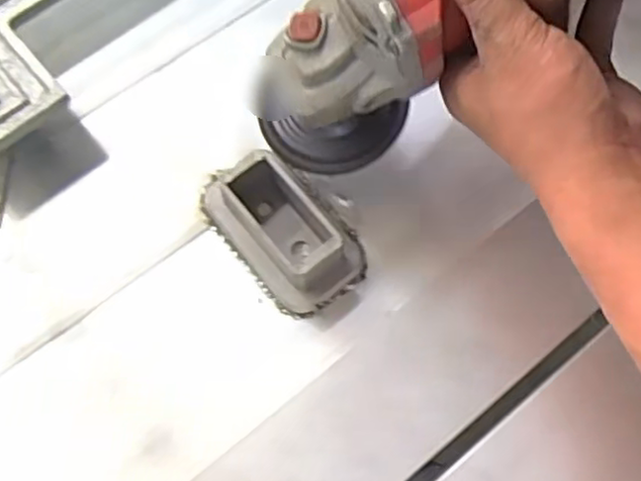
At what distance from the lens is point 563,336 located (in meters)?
0.368

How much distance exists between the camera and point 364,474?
0.349 m

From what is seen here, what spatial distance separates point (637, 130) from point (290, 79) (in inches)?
6.63

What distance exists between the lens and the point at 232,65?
1.536 ft

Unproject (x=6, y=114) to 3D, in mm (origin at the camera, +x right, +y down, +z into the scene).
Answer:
(-183, -74, 402)

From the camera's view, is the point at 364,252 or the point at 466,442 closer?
the point at 466,442

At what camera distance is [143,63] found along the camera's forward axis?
45.4cm

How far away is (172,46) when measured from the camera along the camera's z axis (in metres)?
0.457

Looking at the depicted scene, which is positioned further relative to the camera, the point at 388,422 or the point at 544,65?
the point at 388,422

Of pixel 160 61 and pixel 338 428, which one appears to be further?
pixel 160 61

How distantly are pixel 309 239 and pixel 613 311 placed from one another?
0.183 meters

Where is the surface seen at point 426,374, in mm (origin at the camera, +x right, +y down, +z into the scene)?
(57, 72, 367)

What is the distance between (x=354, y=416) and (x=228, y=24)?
0.270 meters

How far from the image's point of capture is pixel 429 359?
0.370 meters

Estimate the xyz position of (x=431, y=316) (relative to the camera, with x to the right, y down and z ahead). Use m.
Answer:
(0.062, 0.042, 0.378)

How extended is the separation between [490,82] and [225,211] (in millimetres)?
177

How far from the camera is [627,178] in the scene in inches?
11.21

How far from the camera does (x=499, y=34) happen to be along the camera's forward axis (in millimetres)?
301

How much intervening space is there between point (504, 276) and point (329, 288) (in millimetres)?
99

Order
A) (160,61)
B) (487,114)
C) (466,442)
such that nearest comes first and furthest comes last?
(487,114) → (466,442) → (160,61)

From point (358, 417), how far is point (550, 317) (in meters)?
0.118

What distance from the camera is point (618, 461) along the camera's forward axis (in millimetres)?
341

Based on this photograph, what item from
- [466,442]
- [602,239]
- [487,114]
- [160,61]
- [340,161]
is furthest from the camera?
[160,61]
